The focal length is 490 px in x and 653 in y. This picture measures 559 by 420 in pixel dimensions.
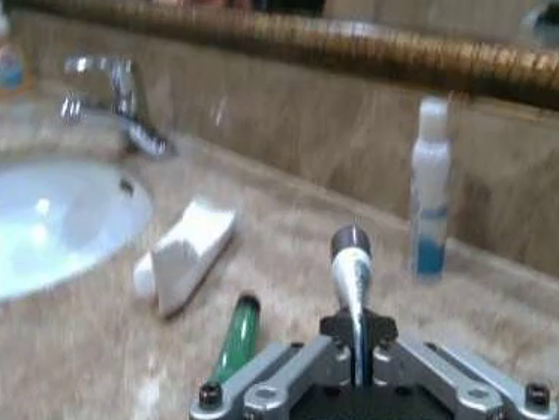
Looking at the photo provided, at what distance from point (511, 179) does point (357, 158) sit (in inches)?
7.90

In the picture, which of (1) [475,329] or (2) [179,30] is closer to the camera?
(1) [475,329]

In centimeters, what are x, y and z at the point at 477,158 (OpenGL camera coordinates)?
(21.5, 4.2, -51.0)

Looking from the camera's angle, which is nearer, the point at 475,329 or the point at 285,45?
the point at 475,329

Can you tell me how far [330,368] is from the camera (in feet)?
0.578

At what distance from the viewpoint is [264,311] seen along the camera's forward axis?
491 millimetres

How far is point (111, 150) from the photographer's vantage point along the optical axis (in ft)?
2.902

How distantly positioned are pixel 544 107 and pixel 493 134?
0.186 ft

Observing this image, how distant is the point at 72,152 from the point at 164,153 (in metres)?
0.196

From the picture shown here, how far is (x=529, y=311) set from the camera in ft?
1.483

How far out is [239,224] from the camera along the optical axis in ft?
2.075

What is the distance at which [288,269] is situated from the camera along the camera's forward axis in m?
0.545

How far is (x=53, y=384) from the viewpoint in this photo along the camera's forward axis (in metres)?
0.436

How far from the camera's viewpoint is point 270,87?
0.713 metres

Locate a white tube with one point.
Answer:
(349, 260)

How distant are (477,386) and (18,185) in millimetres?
888

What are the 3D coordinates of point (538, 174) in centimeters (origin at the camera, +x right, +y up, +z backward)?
(26.2, 2.6, -46.7)

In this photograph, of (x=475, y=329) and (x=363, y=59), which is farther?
(x=363, y=59)
